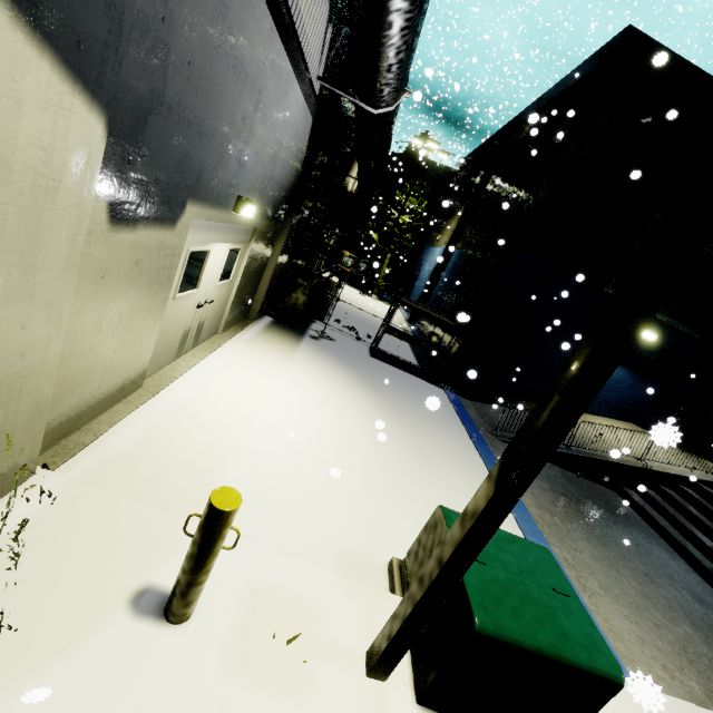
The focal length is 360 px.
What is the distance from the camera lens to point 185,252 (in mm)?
4832

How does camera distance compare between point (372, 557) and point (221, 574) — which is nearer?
point (221, 574)

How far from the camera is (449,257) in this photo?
20.9m

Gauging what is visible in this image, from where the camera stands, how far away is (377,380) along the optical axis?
32.9 ft

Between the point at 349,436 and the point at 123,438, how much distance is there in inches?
140

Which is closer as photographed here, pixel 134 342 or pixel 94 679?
pixel 94 679

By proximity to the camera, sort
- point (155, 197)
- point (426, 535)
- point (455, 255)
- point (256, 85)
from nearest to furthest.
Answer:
point (155, 197)
point (426, 535)
point (256, 85)
point (455, 255)

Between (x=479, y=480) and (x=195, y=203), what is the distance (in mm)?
6916

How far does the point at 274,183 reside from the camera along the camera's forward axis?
7062 millimetres

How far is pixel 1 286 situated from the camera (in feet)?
6.87

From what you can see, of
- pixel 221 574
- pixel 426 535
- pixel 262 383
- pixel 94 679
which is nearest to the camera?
pixel 94 679

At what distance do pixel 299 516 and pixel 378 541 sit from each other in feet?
3.52

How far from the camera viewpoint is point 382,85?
591 cm

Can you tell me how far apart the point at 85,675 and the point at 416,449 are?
583 cm

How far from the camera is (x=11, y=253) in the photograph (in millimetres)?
2064

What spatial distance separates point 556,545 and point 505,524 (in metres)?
1.01

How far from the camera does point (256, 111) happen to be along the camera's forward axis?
4.90 m

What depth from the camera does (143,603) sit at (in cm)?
268

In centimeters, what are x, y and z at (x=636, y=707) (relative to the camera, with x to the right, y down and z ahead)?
(297, 373, 379)

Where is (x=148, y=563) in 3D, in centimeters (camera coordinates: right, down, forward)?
(-172, 171, 295)

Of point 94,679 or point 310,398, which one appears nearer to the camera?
point 94,679

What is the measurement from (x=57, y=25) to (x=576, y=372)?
130 inches

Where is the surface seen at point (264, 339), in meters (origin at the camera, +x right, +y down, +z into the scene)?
(-2.34, -0.44, 9.08)
